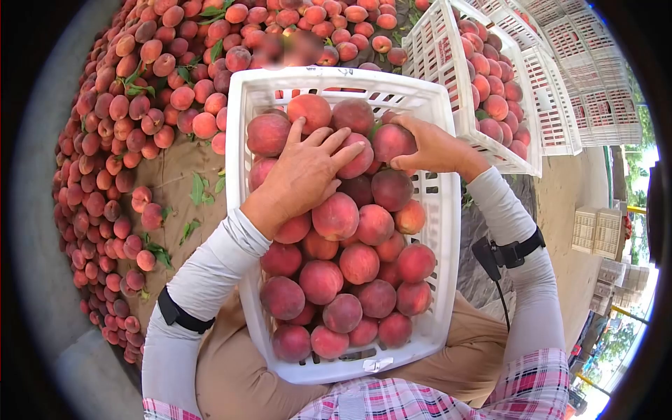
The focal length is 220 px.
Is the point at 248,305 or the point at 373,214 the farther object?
the point at 373,214

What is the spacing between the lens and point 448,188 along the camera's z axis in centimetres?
31.9

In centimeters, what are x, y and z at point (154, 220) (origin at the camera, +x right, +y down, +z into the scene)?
(-50.2, 1.2, 43.4)

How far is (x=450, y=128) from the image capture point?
0.988 ft

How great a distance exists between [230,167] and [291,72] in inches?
6.08

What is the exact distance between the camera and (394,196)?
34.2 cm

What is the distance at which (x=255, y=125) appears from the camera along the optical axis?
0.268 metres

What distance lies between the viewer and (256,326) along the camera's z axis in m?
0.263

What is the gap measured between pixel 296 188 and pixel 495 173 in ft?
0.827

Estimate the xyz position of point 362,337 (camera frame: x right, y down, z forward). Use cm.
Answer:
(4.8, 22.5, 35.1)

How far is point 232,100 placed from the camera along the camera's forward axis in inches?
9.11

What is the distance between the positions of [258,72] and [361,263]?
33.0cm

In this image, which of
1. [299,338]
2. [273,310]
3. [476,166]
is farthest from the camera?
[299,338]

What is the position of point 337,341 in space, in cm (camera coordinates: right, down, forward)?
(0.2, 21.4, 32.3)

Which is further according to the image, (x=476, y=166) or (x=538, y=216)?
(x=538, y=216)

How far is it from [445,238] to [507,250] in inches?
4.88

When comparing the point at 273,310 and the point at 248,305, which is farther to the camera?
the point at 273,310

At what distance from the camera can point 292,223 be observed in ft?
0.995

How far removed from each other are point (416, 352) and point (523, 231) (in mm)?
287

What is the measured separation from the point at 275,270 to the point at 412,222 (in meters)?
0.247

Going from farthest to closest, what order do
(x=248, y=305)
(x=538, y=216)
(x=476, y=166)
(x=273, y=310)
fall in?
(x=538, y=216) → (x=273, y=310) → (x=248, y=305) → (x=476, y=166)

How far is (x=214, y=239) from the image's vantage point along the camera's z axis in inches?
8.15

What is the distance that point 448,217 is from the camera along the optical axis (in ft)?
1.071
